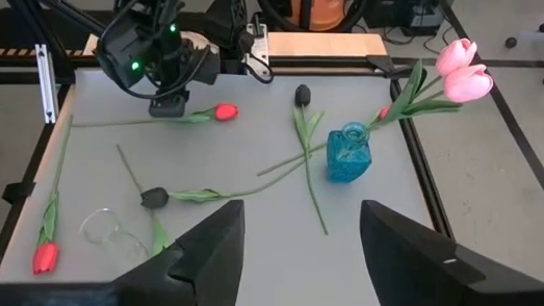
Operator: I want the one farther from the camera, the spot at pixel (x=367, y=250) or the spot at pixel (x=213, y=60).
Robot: the spot at pixel (x=213, y=60)
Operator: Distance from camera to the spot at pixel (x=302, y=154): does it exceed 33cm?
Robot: yes
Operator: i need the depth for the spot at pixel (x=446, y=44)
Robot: about 228.0cm
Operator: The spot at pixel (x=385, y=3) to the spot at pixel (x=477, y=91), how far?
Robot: about 211.5cm
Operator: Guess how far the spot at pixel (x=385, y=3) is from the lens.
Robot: about 219.0cm
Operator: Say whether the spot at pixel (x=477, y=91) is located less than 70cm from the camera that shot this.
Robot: yes
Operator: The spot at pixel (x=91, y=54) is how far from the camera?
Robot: about 78.6cm
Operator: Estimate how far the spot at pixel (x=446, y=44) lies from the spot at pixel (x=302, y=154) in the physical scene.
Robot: about 210.6cm
